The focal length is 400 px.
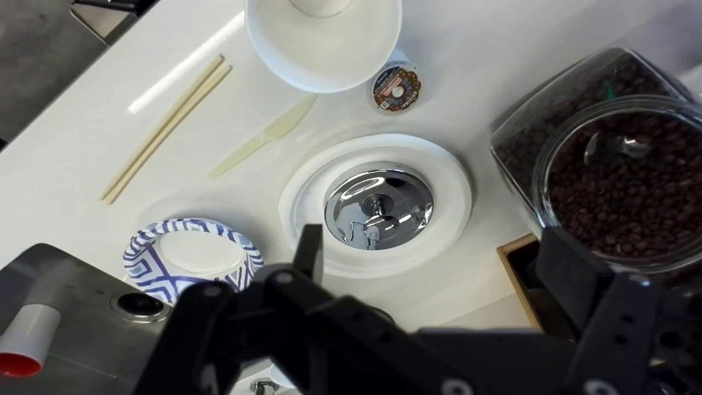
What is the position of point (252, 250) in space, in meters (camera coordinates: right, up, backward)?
(-0.115, -0.060, -0.455)

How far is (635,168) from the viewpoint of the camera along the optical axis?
324mm

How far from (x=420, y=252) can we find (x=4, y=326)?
0.932m

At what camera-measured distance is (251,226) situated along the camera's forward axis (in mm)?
484

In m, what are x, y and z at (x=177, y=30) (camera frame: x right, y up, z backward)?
(-0.146, 0.139, -0.333)

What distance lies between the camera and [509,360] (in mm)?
86

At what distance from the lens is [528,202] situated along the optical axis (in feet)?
1.093

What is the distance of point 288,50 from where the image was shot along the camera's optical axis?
27.3 cm

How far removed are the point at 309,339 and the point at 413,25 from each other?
0.314 m

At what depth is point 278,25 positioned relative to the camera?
28.5cm

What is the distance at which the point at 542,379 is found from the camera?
8.1 centimetres

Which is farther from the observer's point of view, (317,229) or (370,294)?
(370,294)

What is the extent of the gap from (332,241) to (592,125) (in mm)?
315

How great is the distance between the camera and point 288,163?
428mm

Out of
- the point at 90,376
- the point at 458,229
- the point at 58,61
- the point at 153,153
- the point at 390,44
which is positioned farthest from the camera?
the point at 58,61

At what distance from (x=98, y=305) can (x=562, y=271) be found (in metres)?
0.966

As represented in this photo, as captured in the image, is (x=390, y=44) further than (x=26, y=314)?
No

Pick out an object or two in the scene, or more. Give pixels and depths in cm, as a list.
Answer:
- lid [378,210]: 48.1 cm
